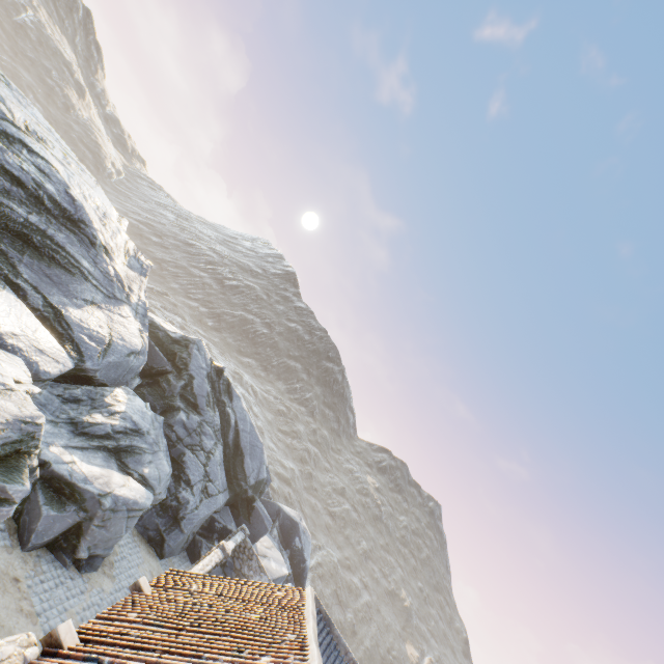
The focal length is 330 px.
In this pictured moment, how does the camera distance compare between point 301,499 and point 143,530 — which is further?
point 301,499

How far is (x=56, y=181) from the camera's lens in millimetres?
14039

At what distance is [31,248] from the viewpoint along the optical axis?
12594mm

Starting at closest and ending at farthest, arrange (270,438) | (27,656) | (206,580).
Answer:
(27,656)
(206,580)
(270,438)

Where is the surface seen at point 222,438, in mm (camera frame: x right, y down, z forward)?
(-7557, 7342, 22922)

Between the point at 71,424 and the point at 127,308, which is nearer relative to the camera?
the point at 71,424

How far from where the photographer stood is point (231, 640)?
6.39 meters

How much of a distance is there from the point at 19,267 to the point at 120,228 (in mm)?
7336

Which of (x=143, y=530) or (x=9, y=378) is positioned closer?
(x=9, y=378)

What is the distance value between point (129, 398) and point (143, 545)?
7001mm

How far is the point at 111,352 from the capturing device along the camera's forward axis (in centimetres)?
1407

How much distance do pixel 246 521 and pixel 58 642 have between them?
19.2 meters

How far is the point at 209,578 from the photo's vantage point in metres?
9.73

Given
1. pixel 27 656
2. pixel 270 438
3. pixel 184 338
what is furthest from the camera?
pixel 270 438

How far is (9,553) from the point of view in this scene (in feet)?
30.6

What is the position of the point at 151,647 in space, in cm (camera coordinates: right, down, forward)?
(-308, 541, 568)

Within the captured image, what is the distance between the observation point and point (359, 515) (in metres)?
76.1

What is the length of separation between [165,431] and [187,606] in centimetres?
1245

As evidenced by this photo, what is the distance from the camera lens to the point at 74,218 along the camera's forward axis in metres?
14.3

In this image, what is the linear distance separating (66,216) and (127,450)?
403 inches

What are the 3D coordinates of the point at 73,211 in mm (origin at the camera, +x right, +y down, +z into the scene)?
(-11080, -5174, 14211)

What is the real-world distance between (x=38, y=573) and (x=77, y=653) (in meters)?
6.83

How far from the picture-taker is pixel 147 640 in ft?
19.3
